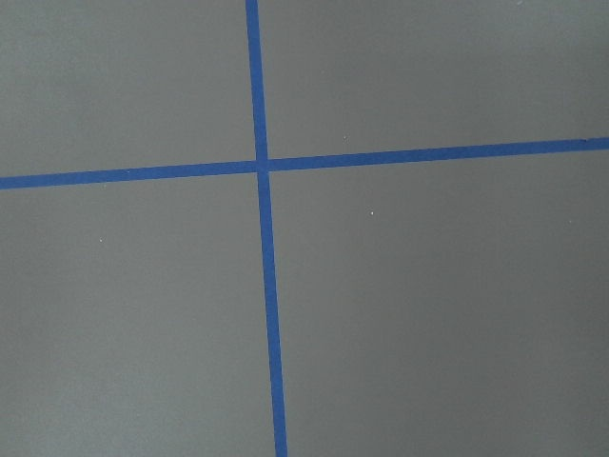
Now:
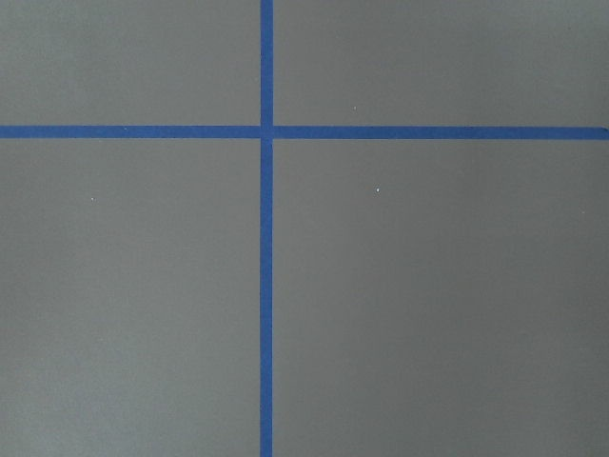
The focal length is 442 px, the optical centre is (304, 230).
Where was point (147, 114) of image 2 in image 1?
[148, 157]
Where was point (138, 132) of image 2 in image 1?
[140, 174]
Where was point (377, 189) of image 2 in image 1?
[371, 212]
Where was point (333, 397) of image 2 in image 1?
[343, 415]
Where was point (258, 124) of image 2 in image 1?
[253, 159]
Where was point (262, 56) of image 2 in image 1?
[253, 95]
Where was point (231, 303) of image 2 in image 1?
[239, 331]
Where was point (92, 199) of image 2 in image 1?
[101, 240]
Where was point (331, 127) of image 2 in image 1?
[323, 156]
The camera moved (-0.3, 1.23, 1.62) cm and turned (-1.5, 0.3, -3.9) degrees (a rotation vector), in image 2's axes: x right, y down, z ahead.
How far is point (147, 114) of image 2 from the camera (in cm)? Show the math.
In image 1: (148, 157)
Lens distortion: small
Without the rotation = (148, 157) rotated by (1.5, -0.3, 3.9) degrees = (150, 134)
Disparity in y = 134 − 114 = 20 px
Pixels from centre = 134 − 230 = -96 px
Depth = (focal length × move down − pixels from centre × move ahead) ÷ disparity = (442 × 1.23 − (-96) × 1.62) ÷ 20 = (543.66 − (-155.52)) ÷ 20 = 699.18 ÷ 20 = 35.0 cm
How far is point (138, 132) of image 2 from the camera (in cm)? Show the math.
In image 1: (140, 174)
Lens distortion: small
Without the rotation = (140, 174) rotated by (1.5, -0.3, 3.9) degrees = (141, 151)
Disparity in y = 151 − 132 = 19 px
Pixels from centre = 151 − 230 = -79 px
Depth = (focal length × move down − pixels from centre × move ahead) ÷ disparity = (442 × 1.23 − (-79) × 1.62) ÷ 19 = (543.66 − (-127.98)) ÷ 19 = 671.64 ÷ 19 = 35.3 cm
